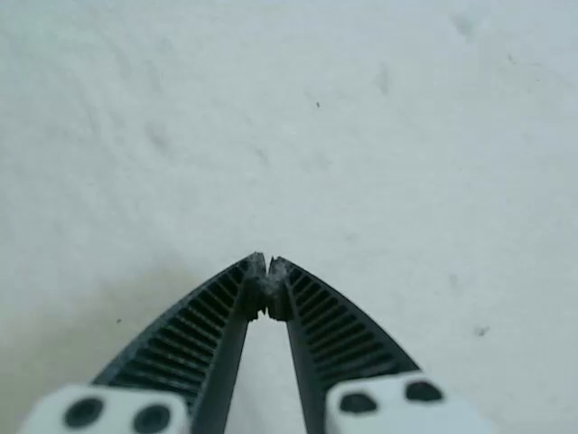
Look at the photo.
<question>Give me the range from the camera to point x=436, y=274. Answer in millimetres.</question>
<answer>231 millimeters</answer>
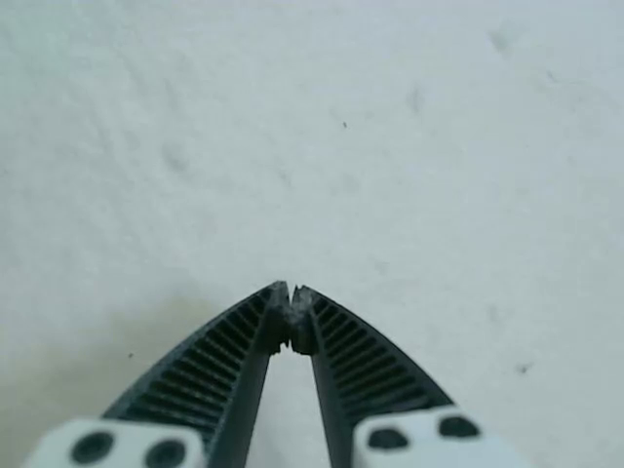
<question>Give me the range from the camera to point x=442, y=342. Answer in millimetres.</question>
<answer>222 millimeters</answer>
